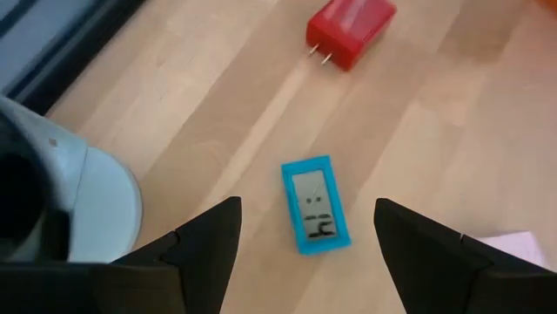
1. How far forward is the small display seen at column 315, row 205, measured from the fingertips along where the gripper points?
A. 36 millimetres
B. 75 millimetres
B. 75 millimetres
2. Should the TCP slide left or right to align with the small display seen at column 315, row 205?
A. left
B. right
B. right
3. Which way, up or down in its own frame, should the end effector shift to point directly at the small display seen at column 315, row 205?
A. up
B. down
B. down
